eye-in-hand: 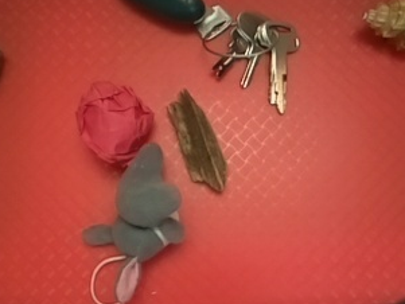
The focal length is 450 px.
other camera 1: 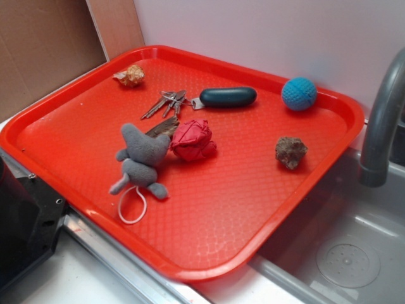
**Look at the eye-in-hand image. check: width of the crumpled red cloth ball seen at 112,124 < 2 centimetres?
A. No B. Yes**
A

